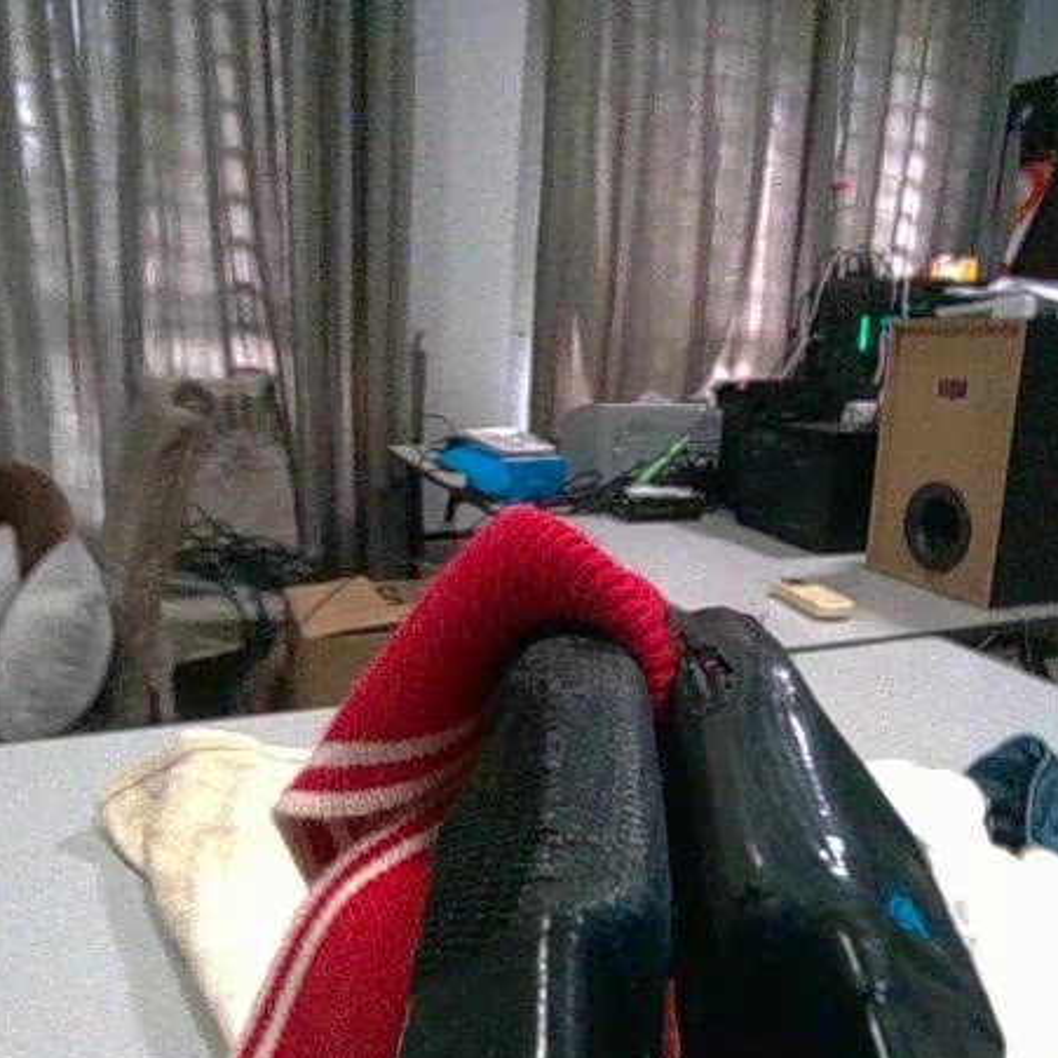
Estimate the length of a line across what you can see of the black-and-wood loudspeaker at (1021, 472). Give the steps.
Actual size ≈ 32.5 cm
Edges: (1004, 607), (1042, 318)
Size in the image = √((1042 − 1004)² + (607 − 318)²) = 291 px
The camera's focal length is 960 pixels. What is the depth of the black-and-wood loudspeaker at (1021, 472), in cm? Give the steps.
Depth = focal length × actual size ÷ size in the image = 960 × 32.5 ÷ 291 = 107.2 cm
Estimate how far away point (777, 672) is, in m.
0.081
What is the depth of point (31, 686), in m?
1.285
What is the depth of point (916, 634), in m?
1.040
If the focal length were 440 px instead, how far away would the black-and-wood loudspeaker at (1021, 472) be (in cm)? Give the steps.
Depth = focal length × actual size ÷ size in the image = 440 × 32.5 ÷ 291 = 49.1 cm
